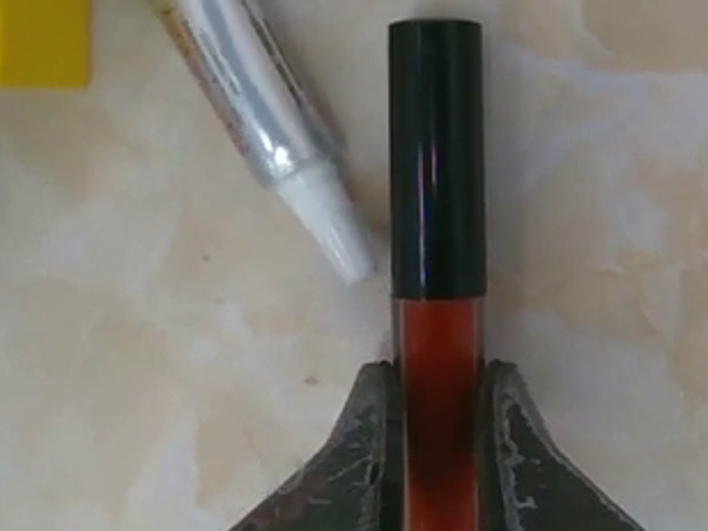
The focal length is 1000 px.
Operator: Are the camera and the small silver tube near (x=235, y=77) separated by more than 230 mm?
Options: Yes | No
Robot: No
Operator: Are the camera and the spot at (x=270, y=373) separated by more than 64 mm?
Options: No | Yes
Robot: Yes
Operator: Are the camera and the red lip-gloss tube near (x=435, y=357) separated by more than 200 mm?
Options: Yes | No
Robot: No
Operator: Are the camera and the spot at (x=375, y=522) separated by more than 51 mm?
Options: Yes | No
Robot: Yes
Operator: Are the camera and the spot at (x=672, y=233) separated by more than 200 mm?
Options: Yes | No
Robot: No
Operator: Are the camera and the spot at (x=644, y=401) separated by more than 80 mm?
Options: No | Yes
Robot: Yes
